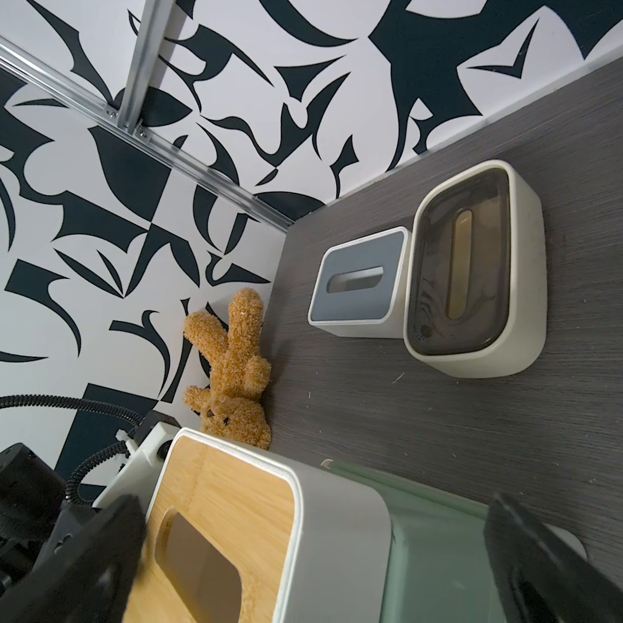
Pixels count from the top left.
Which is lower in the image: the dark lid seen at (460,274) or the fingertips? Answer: the fingertips
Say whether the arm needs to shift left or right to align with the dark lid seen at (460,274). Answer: right
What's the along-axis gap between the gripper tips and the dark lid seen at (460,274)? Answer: 0.271 m
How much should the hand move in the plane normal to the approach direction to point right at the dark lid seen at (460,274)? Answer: 0.138 m right / 0.043 m down
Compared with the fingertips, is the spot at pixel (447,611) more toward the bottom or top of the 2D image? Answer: bottom
